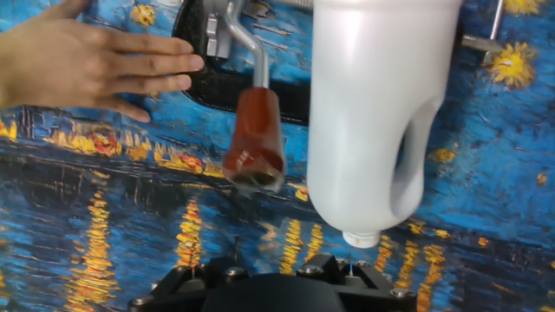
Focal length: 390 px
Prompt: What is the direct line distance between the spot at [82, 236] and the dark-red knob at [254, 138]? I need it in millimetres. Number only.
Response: 342

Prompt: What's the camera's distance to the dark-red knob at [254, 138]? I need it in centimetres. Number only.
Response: 24.6

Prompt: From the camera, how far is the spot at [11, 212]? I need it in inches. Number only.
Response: 18.5

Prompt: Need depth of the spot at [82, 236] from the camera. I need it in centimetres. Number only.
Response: 47.9

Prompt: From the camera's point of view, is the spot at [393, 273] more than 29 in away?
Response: No

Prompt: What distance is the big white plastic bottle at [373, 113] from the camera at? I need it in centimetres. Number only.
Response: 33.5

